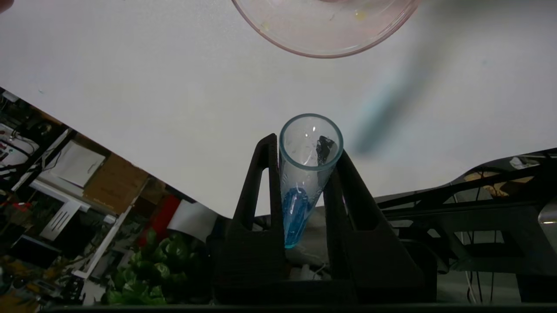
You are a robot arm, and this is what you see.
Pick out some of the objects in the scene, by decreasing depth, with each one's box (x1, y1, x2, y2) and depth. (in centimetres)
1. white paper sheet: [167, 200, 218, 243], 230.7 cm
2. cardboard box: [83, 154, 148, 214], 214.2 cm
3. green potted plant: [105, 229, 210, 305], 197.1 cm

